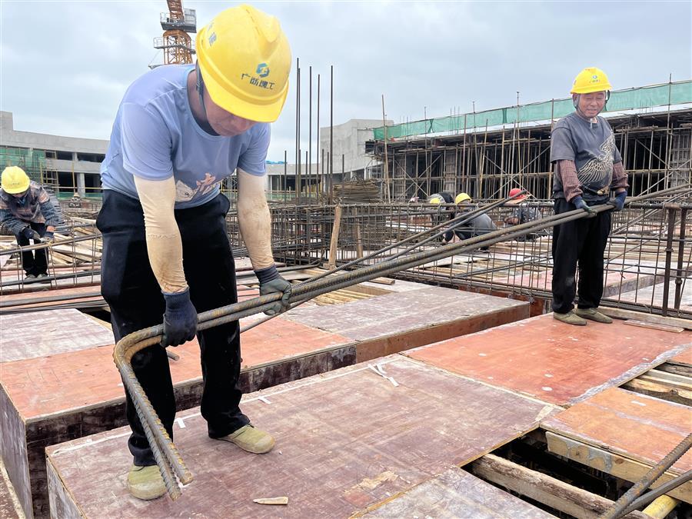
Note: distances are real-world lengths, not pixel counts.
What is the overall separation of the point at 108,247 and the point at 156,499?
40.4 inches

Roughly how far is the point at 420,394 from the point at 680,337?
256 cm

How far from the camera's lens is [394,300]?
5758 millimetres

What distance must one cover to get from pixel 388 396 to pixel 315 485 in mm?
985

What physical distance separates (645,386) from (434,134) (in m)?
25.1

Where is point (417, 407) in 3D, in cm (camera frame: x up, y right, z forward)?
(-83, 40, 285)

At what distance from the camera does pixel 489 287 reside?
629 centimetres

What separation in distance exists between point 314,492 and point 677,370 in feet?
9.26

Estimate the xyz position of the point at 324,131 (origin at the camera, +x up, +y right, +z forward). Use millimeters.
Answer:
(10719, -1829, 42375)

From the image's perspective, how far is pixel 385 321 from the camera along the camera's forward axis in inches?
189

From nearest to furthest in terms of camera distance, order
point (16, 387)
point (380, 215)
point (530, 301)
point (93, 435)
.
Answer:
1. point (93, 435)
2. point (16, 387)
3. point (530, 301)
4. point (380, 215)

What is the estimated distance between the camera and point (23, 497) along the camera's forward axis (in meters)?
2.90

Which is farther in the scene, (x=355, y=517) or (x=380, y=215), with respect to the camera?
(x=380, y=215)

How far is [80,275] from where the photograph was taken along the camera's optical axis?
6.77 meters

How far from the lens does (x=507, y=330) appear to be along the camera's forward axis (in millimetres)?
4410

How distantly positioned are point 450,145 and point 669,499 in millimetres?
26874

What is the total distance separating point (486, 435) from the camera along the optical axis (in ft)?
8.23

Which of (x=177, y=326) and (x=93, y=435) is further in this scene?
(x=93, y=435)

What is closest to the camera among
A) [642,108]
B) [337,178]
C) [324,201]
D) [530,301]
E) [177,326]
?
[177,326]

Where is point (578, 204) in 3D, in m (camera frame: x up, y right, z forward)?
(0.46, 1.92, 4.20)

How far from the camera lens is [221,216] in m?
2.32

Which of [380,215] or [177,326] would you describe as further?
[380,215]

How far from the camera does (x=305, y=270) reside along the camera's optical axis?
834 cm
